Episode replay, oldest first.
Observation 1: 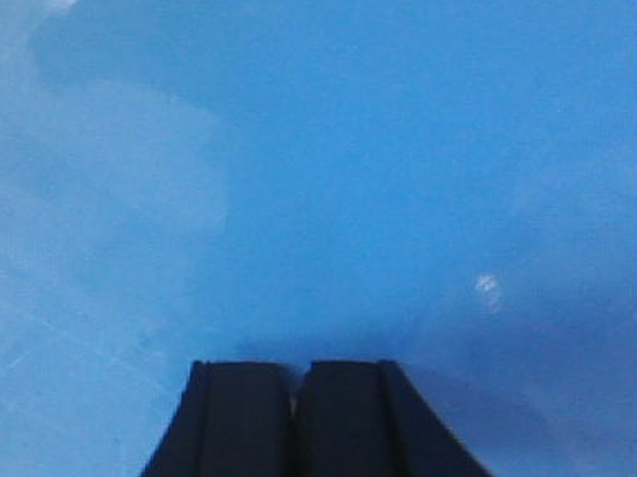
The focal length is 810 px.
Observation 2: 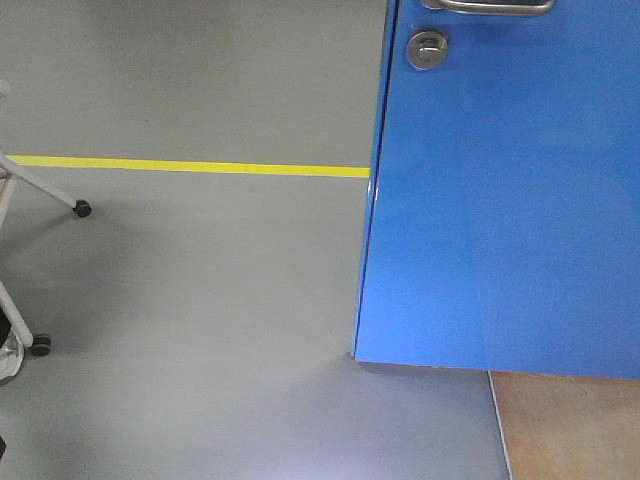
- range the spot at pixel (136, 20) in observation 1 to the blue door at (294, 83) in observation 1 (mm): 21
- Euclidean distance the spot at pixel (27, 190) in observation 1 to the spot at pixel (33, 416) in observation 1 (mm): 36
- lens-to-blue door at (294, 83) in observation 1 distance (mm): 102
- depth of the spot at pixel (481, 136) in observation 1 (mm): 104
